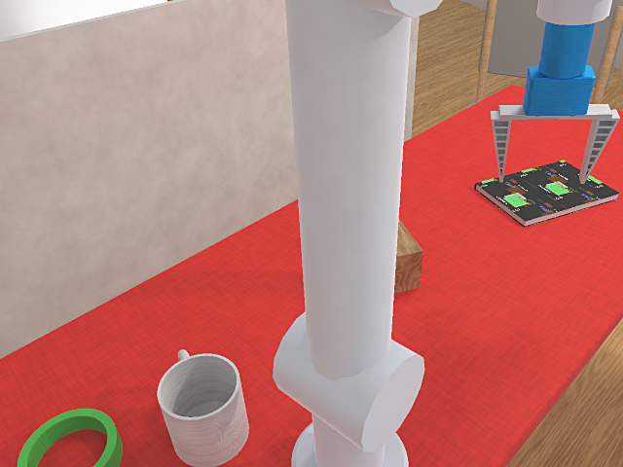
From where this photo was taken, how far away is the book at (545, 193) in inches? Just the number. 35.4
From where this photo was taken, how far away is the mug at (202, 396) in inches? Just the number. 23.1
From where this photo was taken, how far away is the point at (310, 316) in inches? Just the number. 14.8
